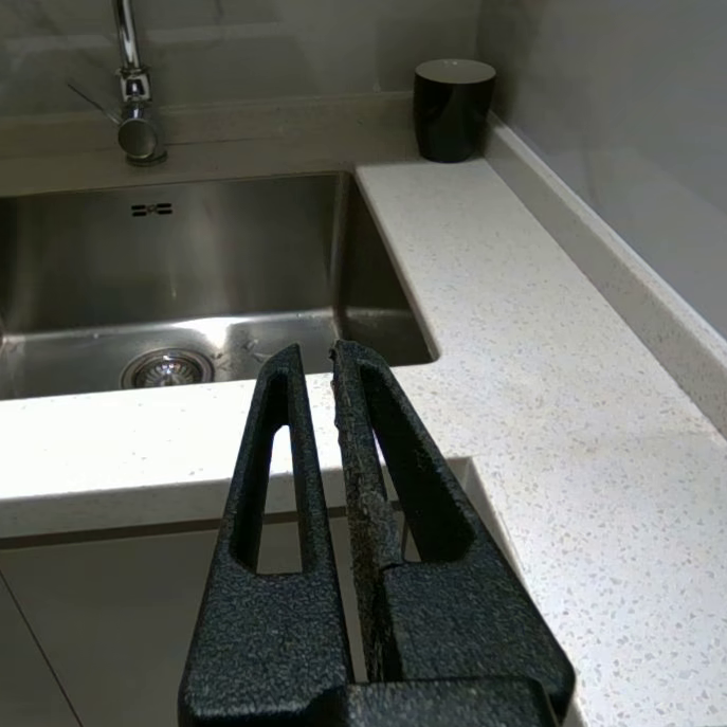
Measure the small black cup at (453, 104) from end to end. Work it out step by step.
True size ≈ 10.6 cm
Opposite edges: (451, 162), (455, 60)
Size in the image = √((455 - 451)² + (162 - 60)²) = 102 px
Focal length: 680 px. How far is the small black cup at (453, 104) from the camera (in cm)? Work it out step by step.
Depth = focal length × true size / size in the image = 680 × 10.6 / 102 = 70.7 cm
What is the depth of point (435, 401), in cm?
47.4
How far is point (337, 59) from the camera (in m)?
0.795
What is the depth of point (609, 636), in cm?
34.0
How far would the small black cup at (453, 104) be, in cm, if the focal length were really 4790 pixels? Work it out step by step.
Depth = focal length × true size / size in the image = 4790 × 10.6 / 102 = 497.8 cm
